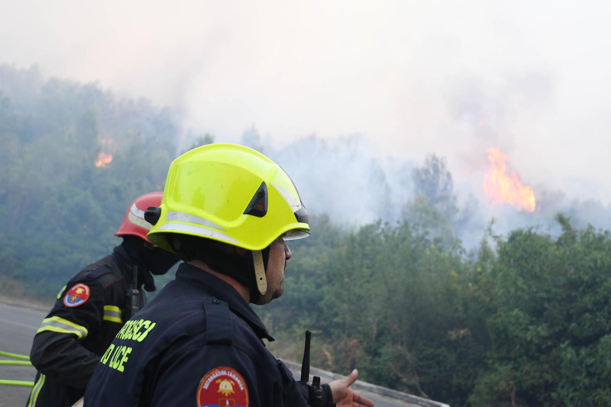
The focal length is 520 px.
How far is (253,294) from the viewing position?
5.06ft

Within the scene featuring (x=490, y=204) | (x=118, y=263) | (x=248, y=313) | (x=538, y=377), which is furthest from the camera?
(x=490, y=204)

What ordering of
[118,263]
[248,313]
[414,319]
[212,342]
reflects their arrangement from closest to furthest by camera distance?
[212,342] < [248,313] < [118,263] < [414,319]

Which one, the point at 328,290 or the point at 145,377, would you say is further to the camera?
the point at 328,290

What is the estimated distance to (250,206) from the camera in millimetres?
1520

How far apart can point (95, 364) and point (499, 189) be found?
34.9 metres

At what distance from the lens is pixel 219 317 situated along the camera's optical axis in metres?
1.25

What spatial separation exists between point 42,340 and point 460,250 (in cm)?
1493

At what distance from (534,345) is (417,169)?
1408 inches

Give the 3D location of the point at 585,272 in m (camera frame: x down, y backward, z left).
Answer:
(1.38, -10.45, -5.58)

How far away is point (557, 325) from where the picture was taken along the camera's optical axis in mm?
10555

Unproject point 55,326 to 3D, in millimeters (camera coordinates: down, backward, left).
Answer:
(613, -2611, 1246)

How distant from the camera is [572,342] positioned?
10234mm

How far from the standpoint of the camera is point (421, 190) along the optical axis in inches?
1770

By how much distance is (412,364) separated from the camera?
13.2 m

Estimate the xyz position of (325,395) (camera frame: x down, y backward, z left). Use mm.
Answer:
(568, -1547, -59)

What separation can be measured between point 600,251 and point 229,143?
35.6 feet

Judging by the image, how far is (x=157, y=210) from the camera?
1653 millimetres

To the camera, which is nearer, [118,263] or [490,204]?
[118,263]

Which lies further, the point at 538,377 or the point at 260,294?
the point at 538,377

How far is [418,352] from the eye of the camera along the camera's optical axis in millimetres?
13375

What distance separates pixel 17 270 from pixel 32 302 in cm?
664

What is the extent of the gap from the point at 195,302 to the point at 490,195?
41.3m
